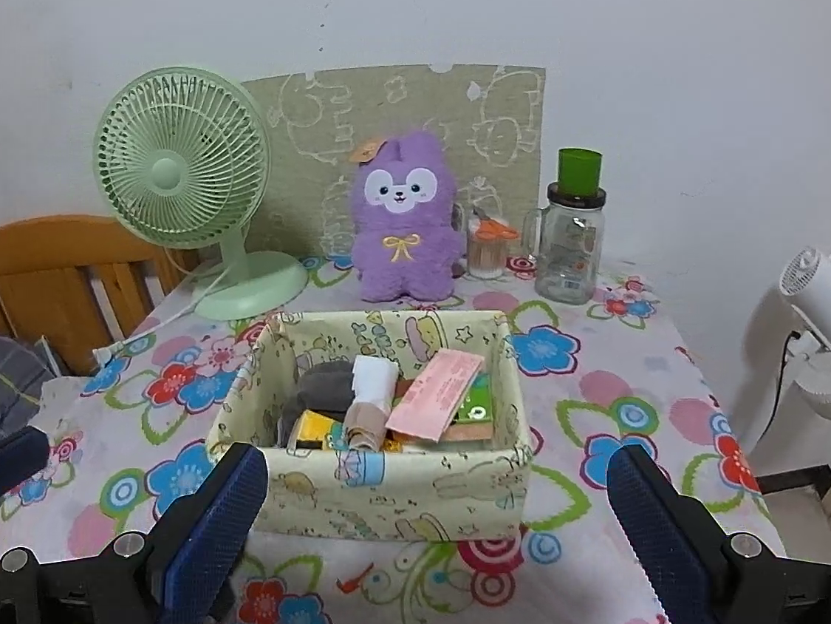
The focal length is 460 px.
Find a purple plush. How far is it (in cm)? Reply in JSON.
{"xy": [408, 242], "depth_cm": 54.1}
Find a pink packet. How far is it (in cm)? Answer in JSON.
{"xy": [429, 406], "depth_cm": 31.0}
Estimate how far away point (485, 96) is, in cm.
55.7
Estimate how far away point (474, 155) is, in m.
0.604
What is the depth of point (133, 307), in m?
0.733
